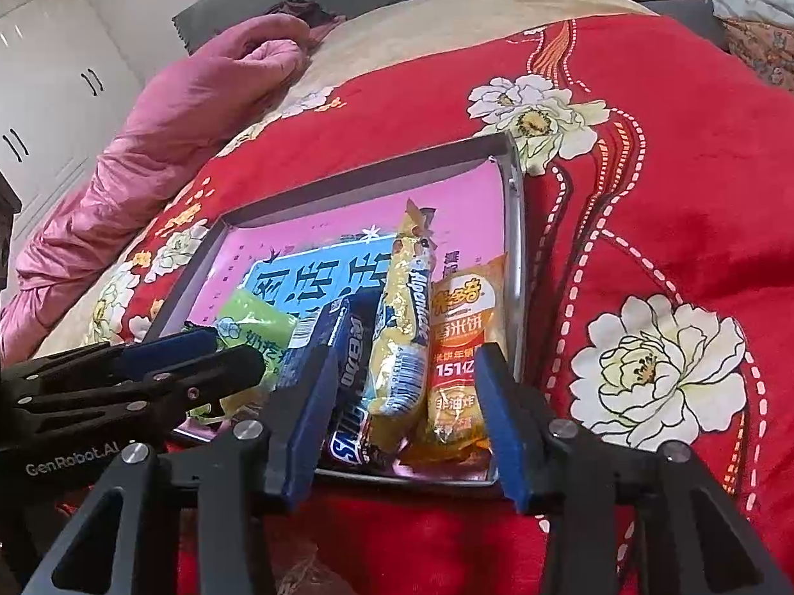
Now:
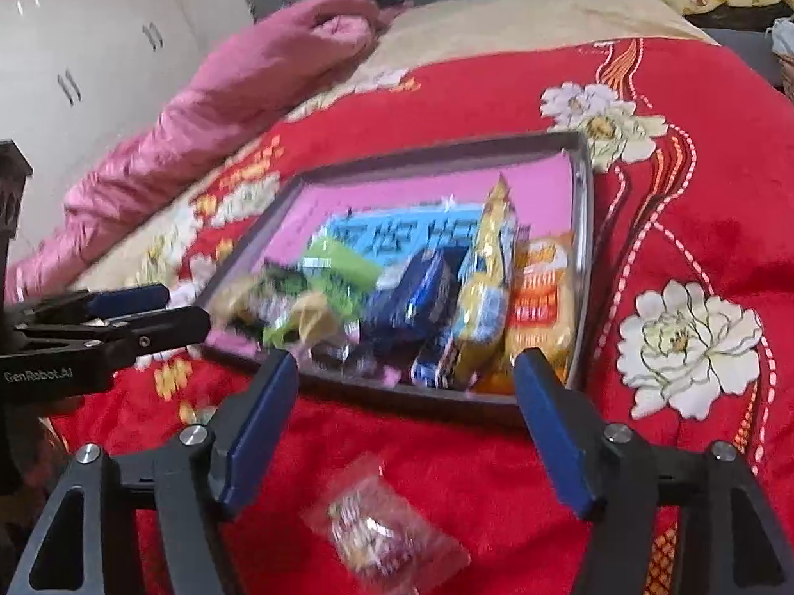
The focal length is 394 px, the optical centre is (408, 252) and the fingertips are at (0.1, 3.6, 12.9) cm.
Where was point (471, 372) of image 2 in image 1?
[399, 438]
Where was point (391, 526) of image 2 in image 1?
out of view
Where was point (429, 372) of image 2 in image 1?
[349, 446]
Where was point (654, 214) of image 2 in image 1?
[601, 219]
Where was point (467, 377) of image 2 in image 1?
[395, 445]
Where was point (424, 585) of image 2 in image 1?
out of view
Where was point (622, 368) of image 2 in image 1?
[577, 415]
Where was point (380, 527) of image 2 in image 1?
out of view
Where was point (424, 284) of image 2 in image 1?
[333, 342]
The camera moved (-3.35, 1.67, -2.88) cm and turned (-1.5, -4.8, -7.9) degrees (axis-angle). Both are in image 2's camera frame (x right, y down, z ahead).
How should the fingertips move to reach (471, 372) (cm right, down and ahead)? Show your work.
Match in image 1: (399, 438)
Lens distortion: too large to triangulate
Depth ≈ 17.6 cm
Right of the camera ≈ 2.9 cm
Down from the camera ≈ 5.6 cm
From the fingertips = (right, down, depth) - fingertips = (2.9, 5.6, 17.6) - (0.1, 3.6, 12.9) = (2.8, 2.0, 4.7) cm
Would closing now pinch that exact spot? no
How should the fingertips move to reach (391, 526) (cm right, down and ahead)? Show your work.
Match in image 1: out of view, so can't triangulate
Depth ≈ 13.8 cm
Right of the camera ≈ -0.7 cm
Down from the camera ≈ 11.7 cm
From the fingertips = (right, down, depth) - fingertips = (-0.7, 11.7, 13.8) - (0.1, 3.6, 12.9) = (-0.8, 8.1, 0.9) cm
Would closing now pinch that exact spot? no
